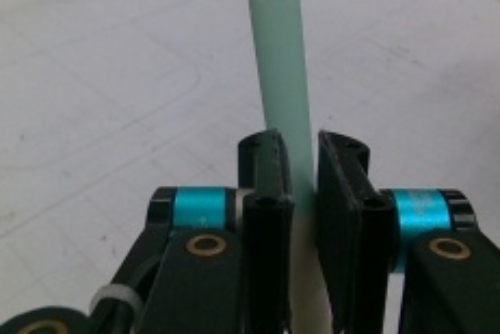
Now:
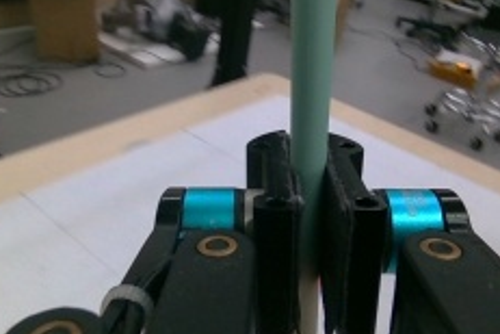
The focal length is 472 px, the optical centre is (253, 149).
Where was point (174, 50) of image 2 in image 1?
out of view
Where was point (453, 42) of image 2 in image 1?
out of view
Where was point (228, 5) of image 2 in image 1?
out of view
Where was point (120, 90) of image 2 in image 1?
out of view
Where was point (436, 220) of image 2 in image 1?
on the gripper
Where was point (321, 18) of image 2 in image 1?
moved
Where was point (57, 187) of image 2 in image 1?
out of view
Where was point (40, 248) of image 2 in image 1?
out of view
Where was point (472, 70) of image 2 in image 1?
out of view
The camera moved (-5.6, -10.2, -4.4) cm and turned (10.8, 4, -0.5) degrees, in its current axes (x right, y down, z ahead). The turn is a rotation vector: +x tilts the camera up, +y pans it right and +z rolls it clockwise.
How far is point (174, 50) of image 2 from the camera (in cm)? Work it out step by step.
Match in image 1: out of view, so can't triangulate
Depth by eye ≈ 247.0 cm
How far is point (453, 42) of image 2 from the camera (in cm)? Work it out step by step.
Match in image 1: out of view, so can't triangulate
Depth by eye ≈ 335.9 cm
